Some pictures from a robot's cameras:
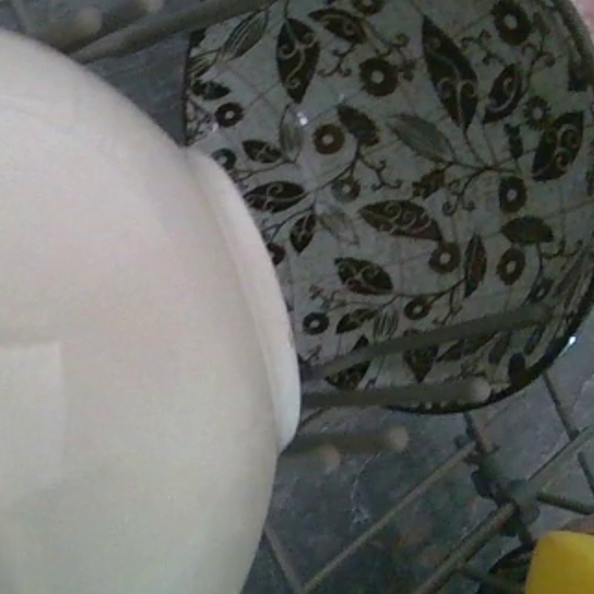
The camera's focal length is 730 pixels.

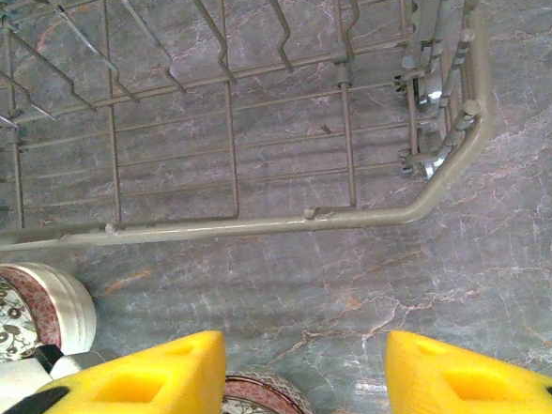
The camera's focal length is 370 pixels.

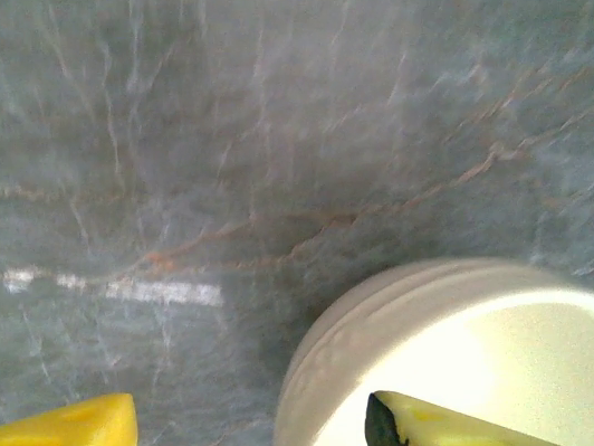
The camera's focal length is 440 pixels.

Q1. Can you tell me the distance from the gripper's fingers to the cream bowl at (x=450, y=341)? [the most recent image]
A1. around 10.9 cm

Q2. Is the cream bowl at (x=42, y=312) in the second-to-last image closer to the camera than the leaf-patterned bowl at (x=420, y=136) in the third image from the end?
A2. no

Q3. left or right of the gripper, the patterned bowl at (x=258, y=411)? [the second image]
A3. left

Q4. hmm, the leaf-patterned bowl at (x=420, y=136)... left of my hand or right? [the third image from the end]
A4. right

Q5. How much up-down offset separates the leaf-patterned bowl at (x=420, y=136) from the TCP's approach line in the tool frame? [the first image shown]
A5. up by 2.5 cm

